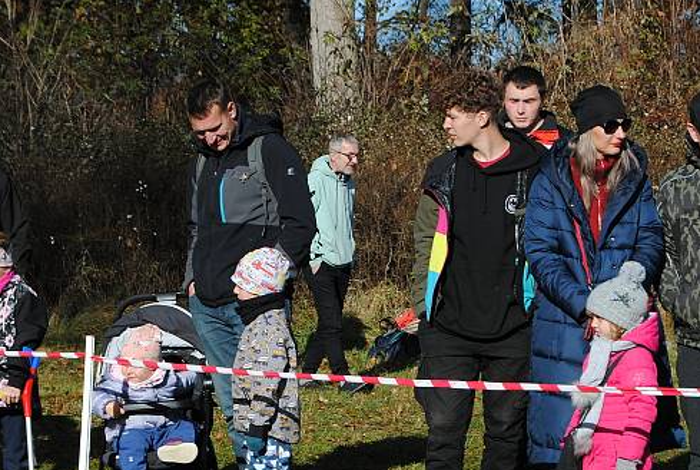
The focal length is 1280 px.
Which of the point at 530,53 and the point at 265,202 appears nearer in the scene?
the point at 265,202

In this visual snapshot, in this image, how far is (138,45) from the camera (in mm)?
18708

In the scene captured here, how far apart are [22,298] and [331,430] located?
3294 mm

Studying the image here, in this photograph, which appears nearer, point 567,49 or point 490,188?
point 490,188

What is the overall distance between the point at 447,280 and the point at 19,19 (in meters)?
17.2

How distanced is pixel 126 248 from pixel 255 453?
949 cm

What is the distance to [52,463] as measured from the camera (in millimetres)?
8236

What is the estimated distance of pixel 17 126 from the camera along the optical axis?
1546 cm

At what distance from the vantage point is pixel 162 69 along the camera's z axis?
18765 millimetres

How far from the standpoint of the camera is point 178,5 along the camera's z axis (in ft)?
72.9

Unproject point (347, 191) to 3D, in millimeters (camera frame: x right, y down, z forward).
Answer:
(-25, -363, 10632)

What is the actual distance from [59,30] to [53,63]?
3.23 meters

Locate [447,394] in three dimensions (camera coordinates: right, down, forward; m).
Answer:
(0.46, 0.75, 6.07)

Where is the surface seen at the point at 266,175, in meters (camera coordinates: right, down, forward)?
(-0.41, -0.29, 6.32)

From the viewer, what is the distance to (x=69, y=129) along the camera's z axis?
50.8 feet

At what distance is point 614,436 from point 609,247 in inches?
33.7

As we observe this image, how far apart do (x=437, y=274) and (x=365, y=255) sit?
8.05 m

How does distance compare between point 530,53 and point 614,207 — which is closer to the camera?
point 614,207

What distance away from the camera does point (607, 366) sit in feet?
17.5

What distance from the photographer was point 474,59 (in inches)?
664

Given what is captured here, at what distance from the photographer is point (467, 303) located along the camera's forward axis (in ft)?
19.7
